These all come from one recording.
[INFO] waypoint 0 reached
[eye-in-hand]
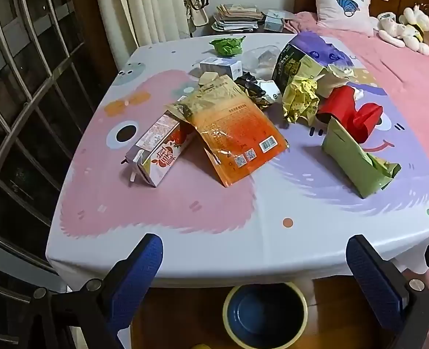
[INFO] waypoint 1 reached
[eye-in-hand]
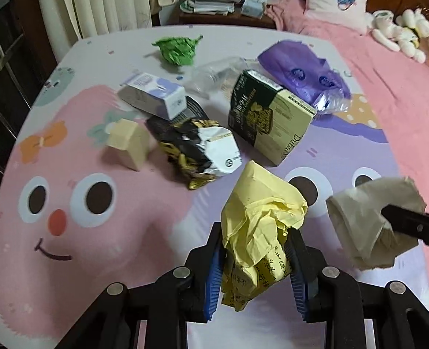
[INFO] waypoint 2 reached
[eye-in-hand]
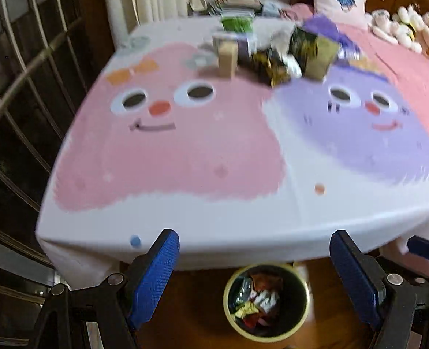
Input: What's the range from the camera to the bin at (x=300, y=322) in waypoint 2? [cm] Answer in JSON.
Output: {"value_cm": 50.3}
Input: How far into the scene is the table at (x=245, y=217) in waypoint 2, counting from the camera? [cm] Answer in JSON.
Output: {"value_cm": 24.6}
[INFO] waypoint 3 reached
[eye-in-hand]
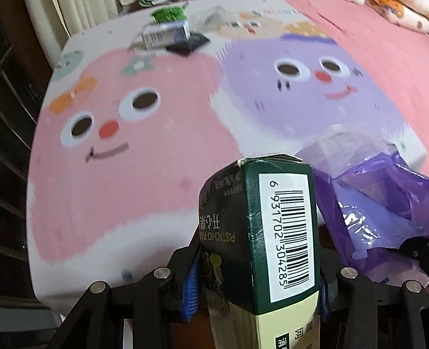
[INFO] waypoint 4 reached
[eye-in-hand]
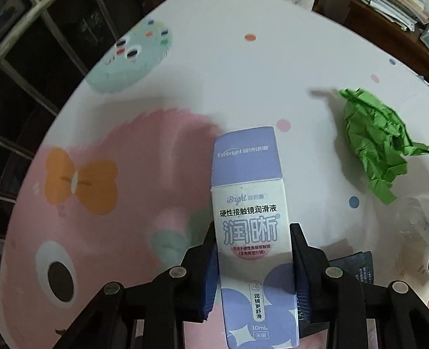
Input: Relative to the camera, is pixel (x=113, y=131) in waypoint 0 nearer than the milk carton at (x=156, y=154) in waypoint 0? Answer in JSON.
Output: {"value": false}
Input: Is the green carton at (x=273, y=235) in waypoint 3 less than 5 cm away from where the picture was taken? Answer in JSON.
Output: {"value": false}
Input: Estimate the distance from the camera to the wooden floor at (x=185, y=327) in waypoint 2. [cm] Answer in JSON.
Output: {"value_cm": 72.5}
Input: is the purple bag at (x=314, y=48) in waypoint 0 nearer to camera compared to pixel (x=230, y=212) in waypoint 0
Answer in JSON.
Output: {"value": false}
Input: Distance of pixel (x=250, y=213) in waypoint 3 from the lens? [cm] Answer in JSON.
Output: {"value_cm": 6.7}
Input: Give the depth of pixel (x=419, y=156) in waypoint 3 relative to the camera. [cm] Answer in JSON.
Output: {"value_cm": 28.1}
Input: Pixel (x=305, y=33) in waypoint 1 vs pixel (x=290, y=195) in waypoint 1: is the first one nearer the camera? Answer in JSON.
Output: {"value": false}
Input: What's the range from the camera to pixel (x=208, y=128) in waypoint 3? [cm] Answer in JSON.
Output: {"value_cm": 30.8}
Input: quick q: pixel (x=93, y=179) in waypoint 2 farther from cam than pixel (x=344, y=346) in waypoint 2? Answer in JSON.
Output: {"value": false}
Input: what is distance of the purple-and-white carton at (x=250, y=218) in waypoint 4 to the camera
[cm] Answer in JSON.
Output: {"value_cm": 10.6}
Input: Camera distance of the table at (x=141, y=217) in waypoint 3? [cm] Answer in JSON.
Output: {"value_cm": 25.5}
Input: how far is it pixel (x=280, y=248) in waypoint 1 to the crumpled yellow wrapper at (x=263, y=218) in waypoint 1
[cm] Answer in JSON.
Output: {"value_cm": 1.7}
